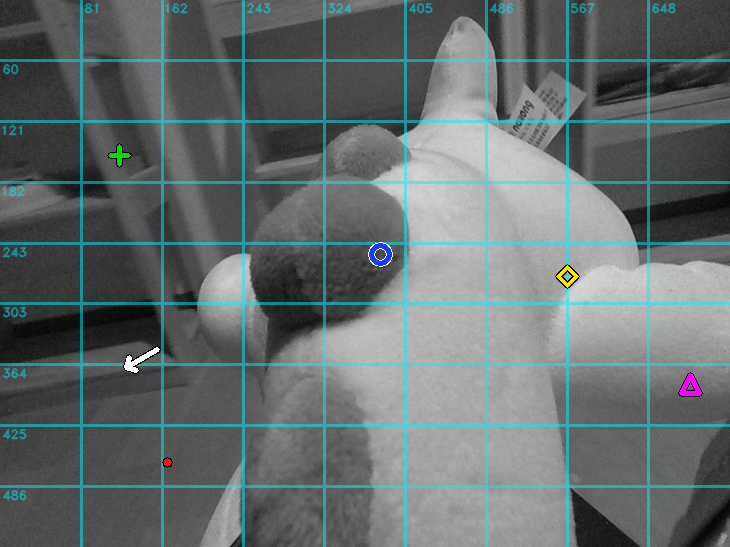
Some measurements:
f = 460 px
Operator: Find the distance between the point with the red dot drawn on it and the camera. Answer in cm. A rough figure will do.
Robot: Roughly 84 centimetres.
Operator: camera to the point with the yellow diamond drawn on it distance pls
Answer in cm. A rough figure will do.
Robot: The point with the yellow diamond drawn on it sits about 12 centimetres away.
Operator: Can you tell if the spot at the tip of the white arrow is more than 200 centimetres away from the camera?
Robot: No.
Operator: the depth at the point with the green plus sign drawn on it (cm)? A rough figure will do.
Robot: The point with the green plus sign drawn on it sits about 89 centimetres away.
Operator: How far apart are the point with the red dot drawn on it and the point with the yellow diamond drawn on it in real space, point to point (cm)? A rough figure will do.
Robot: Just about 91 centimetres.
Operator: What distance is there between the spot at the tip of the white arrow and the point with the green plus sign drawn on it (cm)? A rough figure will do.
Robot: Just about 48 centimetres.
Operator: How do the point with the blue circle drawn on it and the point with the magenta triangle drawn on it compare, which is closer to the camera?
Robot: It looks like the point with the blue circle drawn on it is nearer.
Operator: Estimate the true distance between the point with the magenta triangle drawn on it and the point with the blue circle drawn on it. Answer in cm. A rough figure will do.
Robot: That's roughly 9 centimetres.
